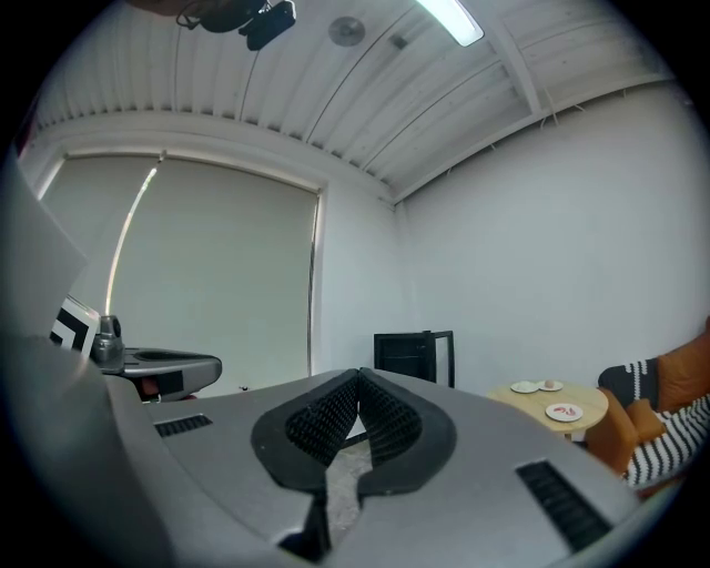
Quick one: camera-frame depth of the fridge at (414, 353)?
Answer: The fridge at (414, 353) sits 47.4in from the camera.
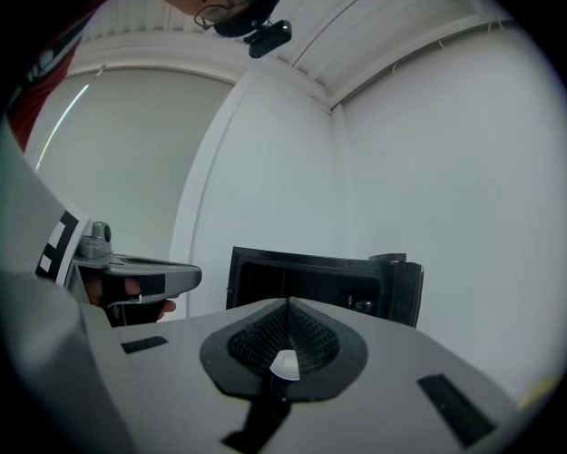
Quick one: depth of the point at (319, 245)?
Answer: The point at (319, 245) sits 40.3in from the camera.
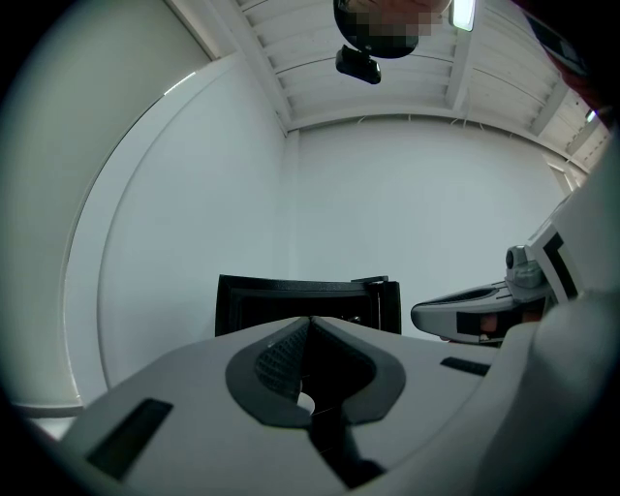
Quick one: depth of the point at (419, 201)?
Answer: The point at (419, 201) sits 40.4in from the camera.
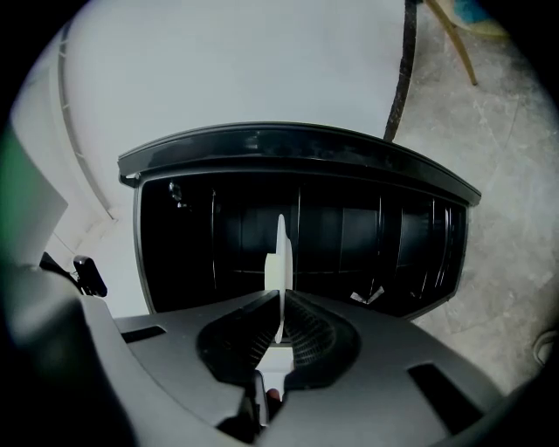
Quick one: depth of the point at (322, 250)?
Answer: The point at (322, 250) sits 21.5in from the camera.
